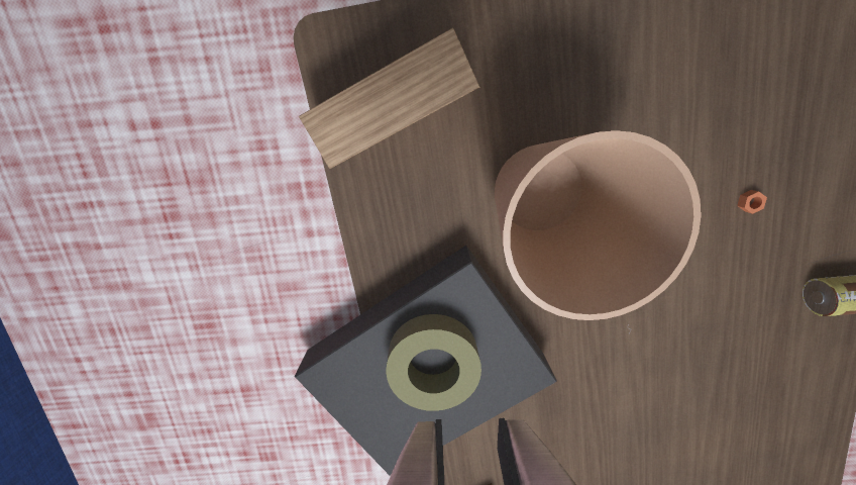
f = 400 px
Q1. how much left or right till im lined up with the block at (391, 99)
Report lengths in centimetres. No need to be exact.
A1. 3 left

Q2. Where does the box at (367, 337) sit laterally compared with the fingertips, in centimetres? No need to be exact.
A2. 5 left

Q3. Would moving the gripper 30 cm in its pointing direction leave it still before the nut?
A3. No.

